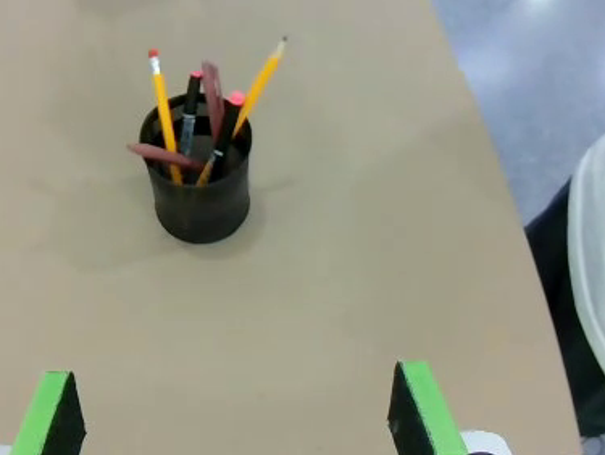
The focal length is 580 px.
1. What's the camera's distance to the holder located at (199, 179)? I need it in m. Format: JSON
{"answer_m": 0.444}
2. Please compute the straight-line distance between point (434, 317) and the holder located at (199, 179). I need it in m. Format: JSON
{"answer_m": 0.223}
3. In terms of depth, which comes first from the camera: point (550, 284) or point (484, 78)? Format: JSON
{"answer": "point (550, 284)"}
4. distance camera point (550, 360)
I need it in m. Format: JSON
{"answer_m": 0.470}
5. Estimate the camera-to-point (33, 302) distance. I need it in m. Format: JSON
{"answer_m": 0.445}
